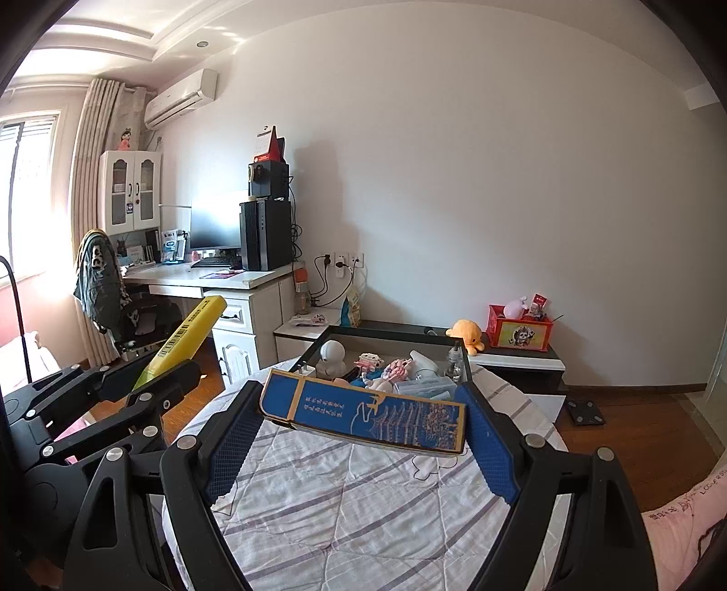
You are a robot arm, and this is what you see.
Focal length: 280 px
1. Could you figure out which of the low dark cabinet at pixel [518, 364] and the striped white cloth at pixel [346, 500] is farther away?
Checking the low dark cabinet at pixel [518, 364] against the striped white cloth at pixel [346, 500], the farther from the camera turns out to be the low dark cabinet.
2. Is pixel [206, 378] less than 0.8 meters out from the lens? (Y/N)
N
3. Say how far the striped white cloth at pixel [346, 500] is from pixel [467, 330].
Taking depth into account, the striped white cloth at pixel [346, 500] and pixel [467, 330] are 1.13 meters apart.
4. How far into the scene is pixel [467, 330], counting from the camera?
Pixel [467, 330] is at a depth of 1.25 meters.
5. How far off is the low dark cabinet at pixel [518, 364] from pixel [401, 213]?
The straight-line distance between pixel [401, 213] and the low dark cabinet at pixel [518, 364] is 0.98 meters.
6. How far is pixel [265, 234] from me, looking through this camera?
In camera coordinates, pixel [265, 234] has a depth of 1.32 meters.
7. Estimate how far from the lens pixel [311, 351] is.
Measured from the camera, pixel [311, 351] is 0.50 meters away.
